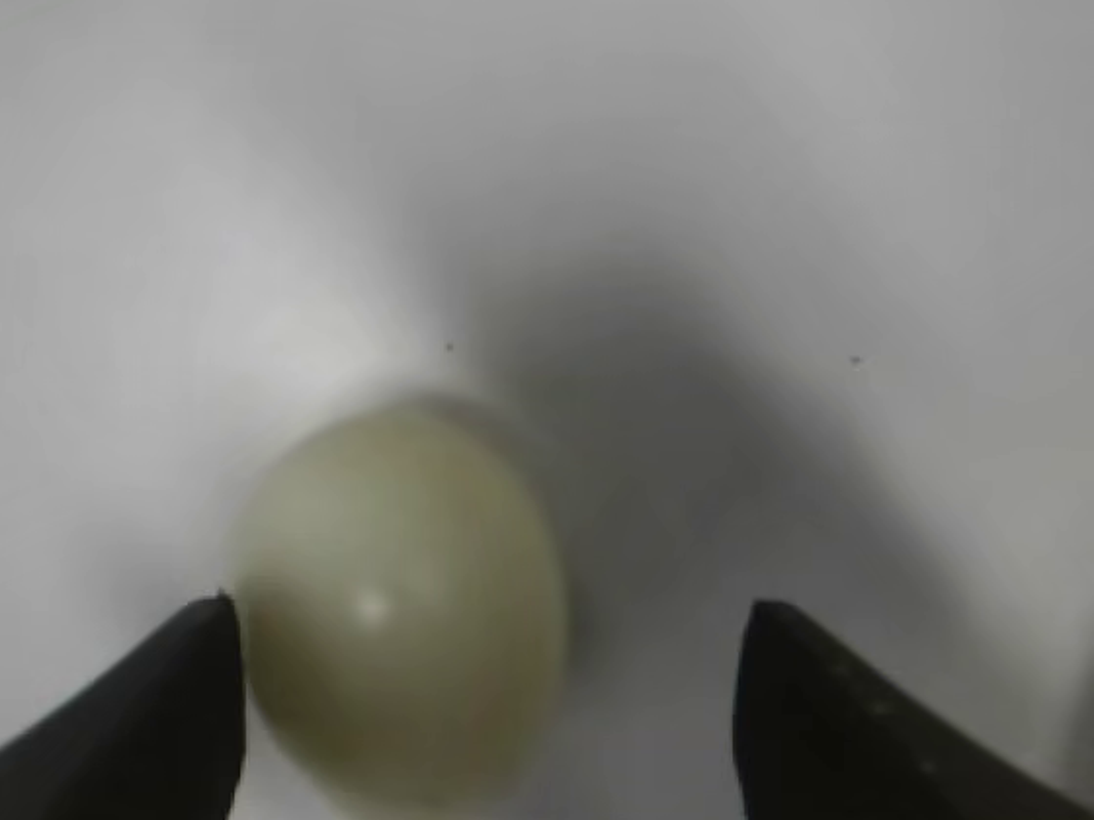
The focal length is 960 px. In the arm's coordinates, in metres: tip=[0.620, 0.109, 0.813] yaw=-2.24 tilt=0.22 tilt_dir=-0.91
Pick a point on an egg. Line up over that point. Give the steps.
Egg: at (401, 617)
Where the gripper would land: (483, 648)
Offset right in the image ~ -0.012 m
Offset up in the image ~ 0.005 m
Image right, in the arm's axes = (cos(yaw), sin(yaw)) = (cos(-2.24), sin(-2.24)) = (-0.620, -0.784)
Image up, in the arm's axes = (-sin(yaw), cos(yaw)) = (0.784, -0.620)
Move = offset right * image right + offset up * image up = -0.012 * (-0.620, -0.784) + 0.005 * (0.784, -0.620) = (0.011, 0.006) m
Goal = tip + move = (0.620, 0.109) + (0.011, 0.006) = (0.631, 0.115) m
Distance to move = sqrt(0.011**2 + 0.006**2) = 0.013 m
Lined up to begin with (within 0.02 m)? 0.013 < 0.02, so yes
